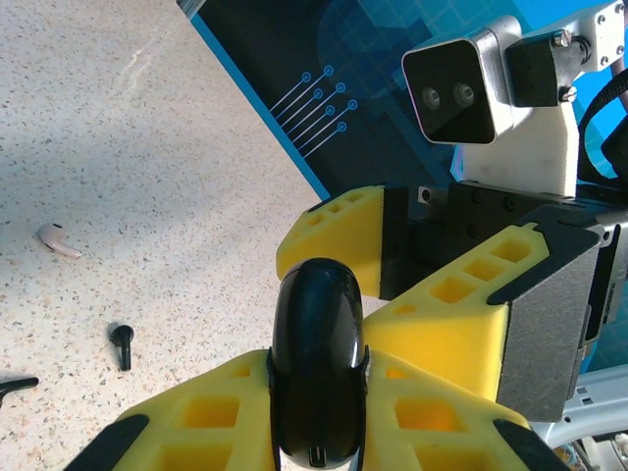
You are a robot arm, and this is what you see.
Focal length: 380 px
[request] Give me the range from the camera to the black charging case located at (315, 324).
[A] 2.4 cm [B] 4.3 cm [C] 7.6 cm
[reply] C
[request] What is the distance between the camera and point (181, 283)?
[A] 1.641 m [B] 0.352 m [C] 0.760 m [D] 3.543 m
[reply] B
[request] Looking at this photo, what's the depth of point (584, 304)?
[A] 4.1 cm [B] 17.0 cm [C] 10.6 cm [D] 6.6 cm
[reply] C
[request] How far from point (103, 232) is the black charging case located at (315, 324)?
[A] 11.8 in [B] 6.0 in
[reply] A
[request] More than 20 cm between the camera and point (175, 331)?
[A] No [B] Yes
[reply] B
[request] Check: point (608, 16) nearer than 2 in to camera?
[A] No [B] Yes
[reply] A
